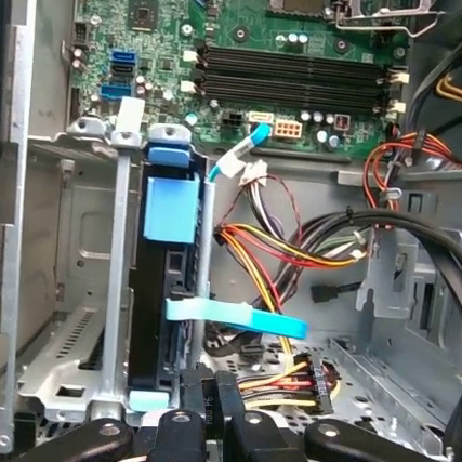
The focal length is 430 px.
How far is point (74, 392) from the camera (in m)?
0.201
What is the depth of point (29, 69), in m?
0.164
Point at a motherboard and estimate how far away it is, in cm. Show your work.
Position in the image: (228, 45)
Endpoints: (74, 42), (402, 63)
Apparent size = √((402 − 74)² + (63 − 42)²) = 329 px
Real size ≈ 23.8 cm
Distance from the camera = focal length × real size / apparent size = 430 × 23.8 / 329 = 31.1 cm
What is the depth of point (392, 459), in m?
0.093
